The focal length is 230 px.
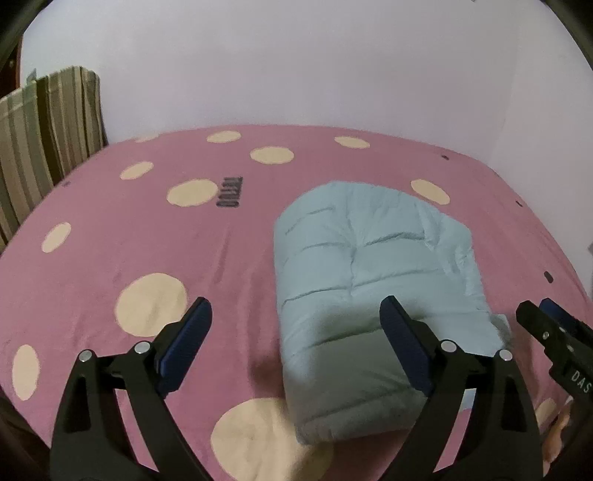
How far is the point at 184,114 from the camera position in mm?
726

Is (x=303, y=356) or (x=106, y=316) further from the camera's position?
(x=106, y=316)

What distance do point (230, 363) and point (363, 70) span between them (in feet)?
2.94

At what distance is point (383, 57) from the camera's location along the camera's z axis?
1.881ft

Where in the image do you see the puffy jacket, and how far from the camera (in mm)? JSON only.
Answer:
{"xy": [370, 288], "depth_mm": 182}

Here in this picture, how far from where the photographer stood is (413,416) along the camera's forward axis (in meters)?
0.10

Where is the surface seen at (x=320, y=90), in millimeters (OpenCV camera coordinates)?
(85, -544, 683)

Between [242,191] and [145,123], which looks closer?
[242,191]

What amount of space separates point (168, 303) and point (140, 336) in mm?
58

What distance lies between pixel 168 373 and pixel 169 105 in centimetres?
98.0

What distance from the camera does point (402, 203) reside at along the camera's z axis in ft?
0.86

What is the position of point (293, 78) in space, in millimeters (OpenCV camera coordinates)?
(-10, -576, 656)

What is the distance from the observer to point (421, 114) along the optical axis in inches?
27.84

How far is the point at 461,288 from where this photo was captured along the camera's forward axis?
19.4cm

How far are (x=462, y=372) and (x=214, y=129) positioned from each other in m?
0.88

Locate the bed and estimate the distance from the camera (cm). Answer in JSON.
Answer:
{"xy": [111, 241], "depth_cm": 31.4}

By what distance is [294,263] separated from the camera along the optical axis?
0.741 feet

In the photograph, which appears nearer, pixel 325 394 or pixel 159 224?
pixel 325 394

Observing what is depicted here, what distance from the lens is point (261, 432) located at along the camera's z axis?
152 mm
